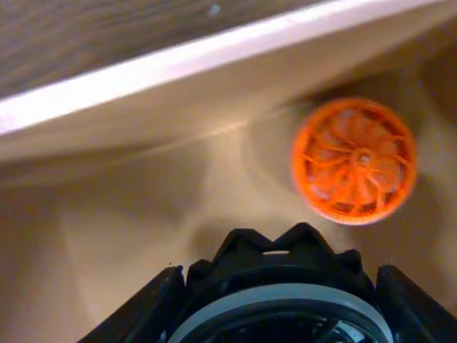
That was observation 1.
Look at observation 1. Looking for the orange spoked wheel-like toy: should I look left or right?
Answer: right
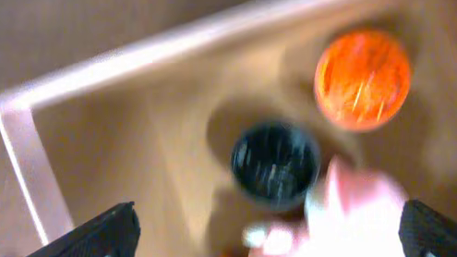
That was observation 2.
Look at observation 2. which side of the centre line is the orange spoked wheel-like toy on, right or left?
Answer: right
